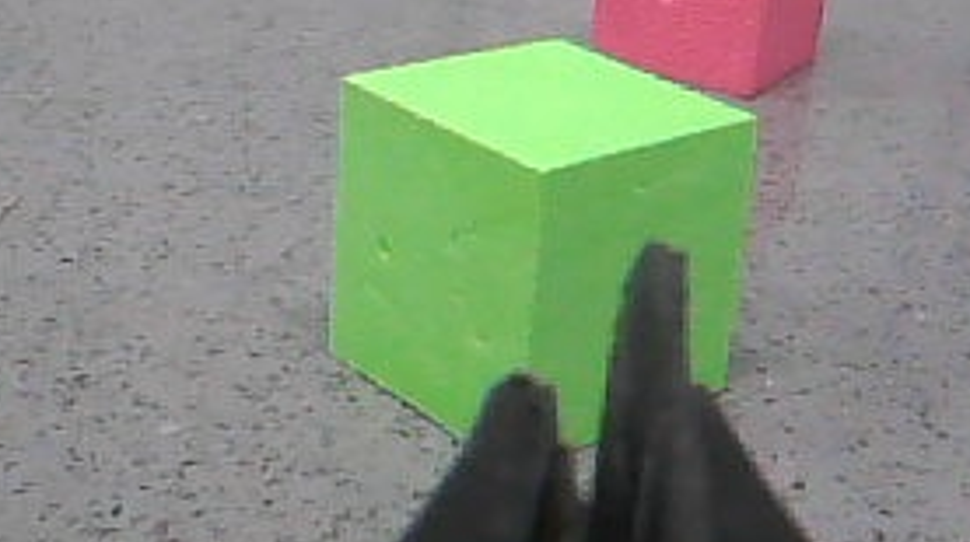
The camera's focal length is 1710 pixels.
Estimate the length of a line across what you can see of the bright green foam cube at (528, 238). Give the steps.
Actual size: about 8.3 cm
Endpoints: (337, 221), (741, 258)
Size in pixels = sqrt((741 - 337)^2 + (258 - 221)^2) = 406 px
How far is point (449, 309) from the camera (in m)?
0.329
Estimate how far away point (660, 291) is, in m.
0.128
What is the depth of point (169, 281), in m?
0.388
